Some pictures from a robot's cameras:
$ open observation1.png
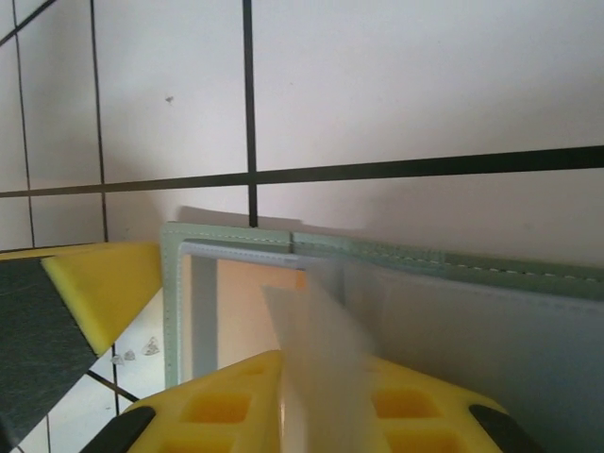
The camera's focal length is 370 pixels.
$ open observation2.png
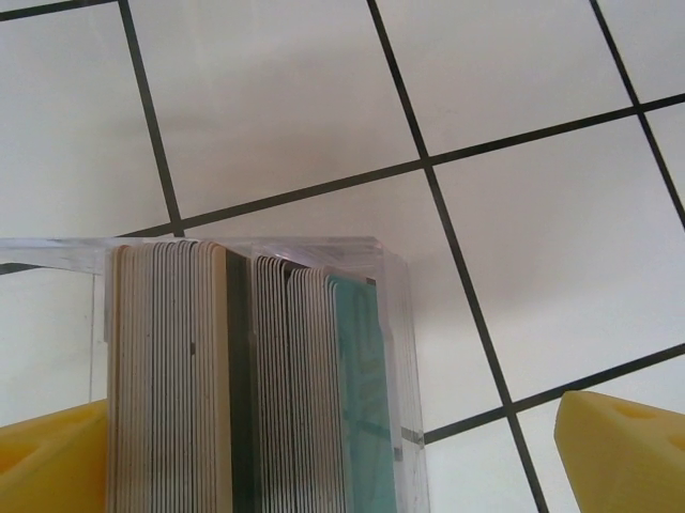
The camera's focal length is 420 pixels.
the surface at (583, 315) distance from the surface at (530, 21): 13.0 centimetres.
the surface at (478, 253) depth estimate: 16.6 centimetres.
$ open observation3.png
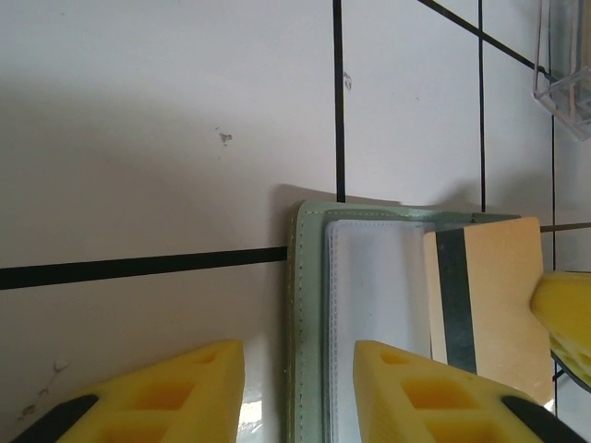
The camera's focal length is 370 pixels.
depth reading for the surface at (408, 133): 14.3 centimetres.
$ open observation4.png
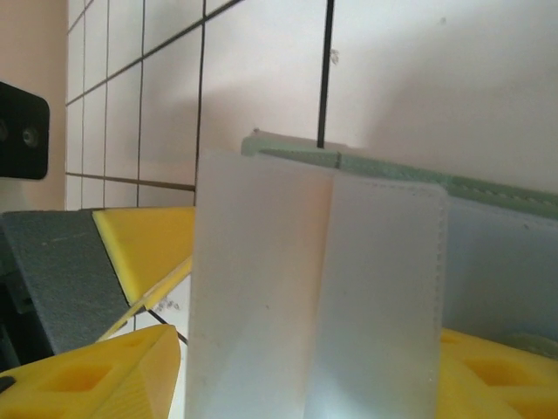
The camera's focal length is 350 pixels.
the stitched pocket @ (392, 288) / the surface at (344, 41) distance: 9.6 centimetres.
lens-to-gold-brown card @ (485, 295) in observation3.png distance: 14.5 centimetres.
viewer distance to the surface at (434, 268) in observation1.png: 8.5 centimetres.
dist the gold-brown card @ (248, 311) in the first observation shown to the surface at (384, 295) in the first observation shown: 4.7 centimetres.
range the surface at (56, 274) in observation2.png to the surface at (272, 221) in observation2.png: 8.0 centimetres.
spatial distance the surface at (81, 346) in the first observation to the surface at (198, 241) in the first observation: 4.9 centimetres.
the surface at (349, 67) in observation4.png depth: 12.5 centimetres.
